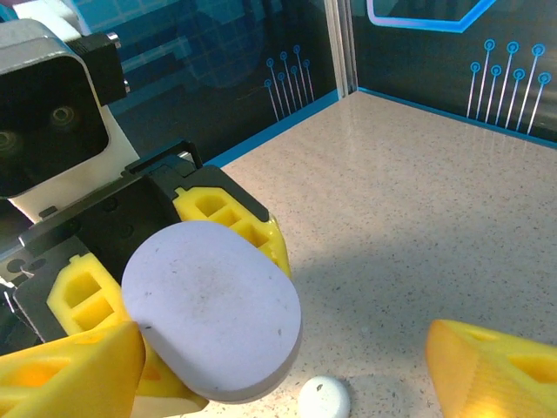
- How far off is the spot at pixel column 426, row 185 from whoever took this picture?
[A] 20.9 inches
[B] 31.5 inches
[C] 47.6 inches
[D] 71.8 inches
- A
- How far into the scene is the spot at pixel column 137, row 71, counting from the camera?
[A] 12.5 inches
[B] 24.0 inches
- B
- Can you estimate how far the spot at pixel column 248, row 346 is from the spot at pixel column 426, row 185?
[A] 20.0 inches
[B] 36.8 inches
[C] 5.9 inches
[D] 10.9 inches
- A
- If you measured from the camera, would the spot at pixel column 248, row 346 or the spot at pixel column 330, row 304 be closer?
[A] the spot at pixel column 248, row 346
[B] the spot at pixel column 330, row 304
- A
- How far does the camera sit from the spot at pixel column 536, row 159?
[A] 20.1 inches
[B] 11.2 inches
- A
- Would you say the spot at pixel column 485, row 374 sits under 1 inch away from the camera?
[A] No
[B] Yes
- A
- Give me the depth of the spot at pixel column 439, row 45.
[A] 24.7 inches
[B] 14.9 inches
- A
